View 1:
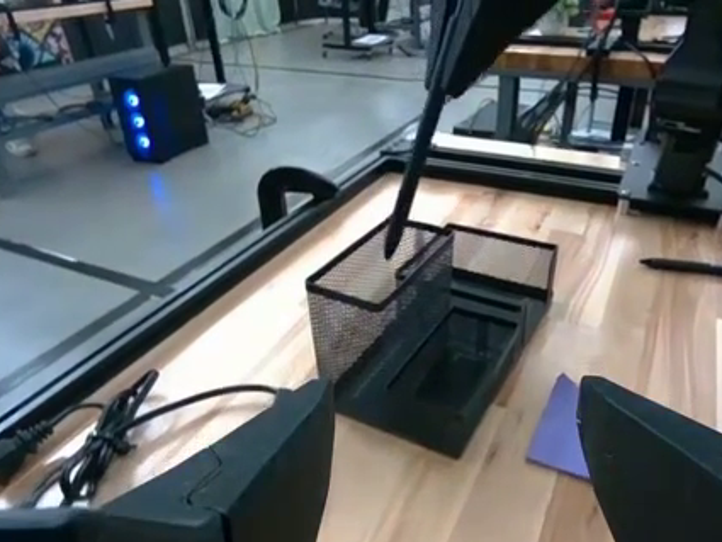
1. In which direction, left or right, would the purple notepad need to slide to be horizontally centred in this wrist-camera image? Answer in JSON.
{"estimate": "left"}
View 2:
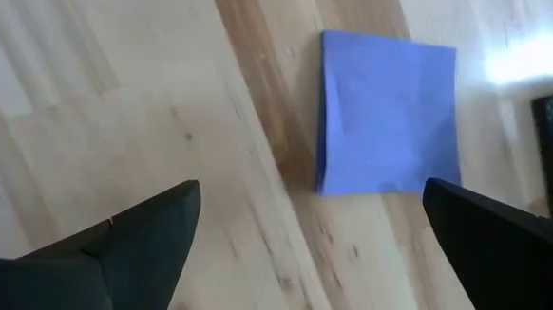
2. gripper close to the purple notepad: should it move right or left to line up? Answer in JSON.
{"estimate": "right"}
